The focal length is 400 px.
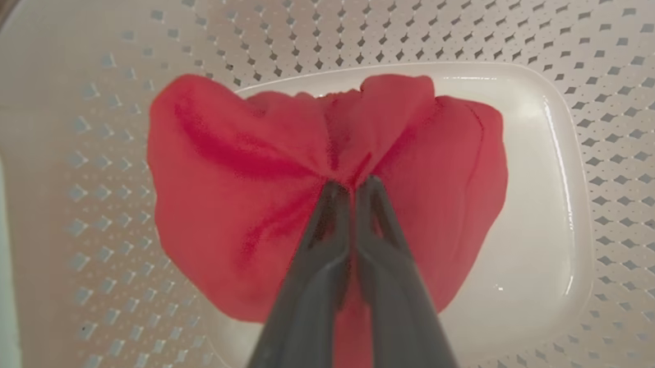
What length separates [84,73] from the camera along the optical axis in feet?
0.498

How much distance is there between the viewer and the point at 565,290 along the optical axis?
0.861 ft

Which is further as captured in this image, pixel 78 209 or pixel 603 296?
pixel 603 296

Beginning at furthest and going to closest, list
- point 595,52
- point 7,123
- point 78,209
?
point 595,52 → point 78,209 → point 7,123

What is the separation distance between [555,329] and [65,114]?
290 mm

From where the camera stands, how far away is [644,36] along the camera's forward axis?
0.610ft

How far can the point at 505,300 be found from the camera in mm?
264

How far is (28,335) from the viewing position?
127 mm

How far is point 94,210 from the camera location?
0.539 feet

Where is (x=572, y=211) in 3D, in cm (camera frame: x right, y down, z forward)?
(16.7, 1.9, 26.3)

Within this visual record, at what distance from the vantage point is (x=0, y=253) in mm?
124

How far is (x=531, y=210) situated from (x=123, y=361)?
0.802 ft

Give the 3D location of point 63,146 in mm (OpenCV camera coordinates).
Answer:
(-93, -13, 150)

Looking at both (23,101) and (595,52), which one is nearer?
(23,101)

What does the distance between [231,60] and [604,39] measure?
202 millimetres

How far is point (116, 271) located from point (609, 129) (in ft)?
0.912

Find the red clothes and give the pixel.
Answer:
(233, 184)

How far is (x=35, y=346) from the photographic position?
0.130 m
